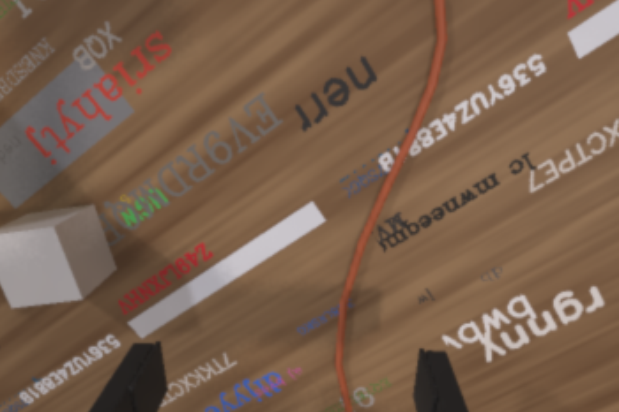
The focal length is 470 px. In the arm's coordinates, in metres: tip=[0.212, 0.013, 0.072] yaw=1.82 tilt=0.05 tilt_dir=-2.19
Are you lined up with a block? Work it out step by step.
Block: at (50, 255)
Spot straight below the gripper: (301, 306)
Offset right in the image ≈ -0.079 m
Offset up in the image ≈ 0.029 m
Image right, in the arm's axes = (cos(yaw), sin(yaw)) = (cos(1.82), sin(1.82)) = (-0.247, 0.969)
Image up, in the arm's axes = (-sin(yaw), cos(yaw)) = (-0.969, -0.247)
Move = offset right · image right + offset up · image up = -0.079 · (-0.247, 0.969) + 0.029 · (-0.969, -0.247) = (-0.009, -0.084) m
Goal = tip + move = (0.212, 0.013) + (-0.009, -0.084) = (0.203, -0.071) m
Length of the move = √((-0.009)² + (-0.084)²) = 0.084 m
Lined up (within 0.02 m)? 0.084 ≥ 0.02, so no
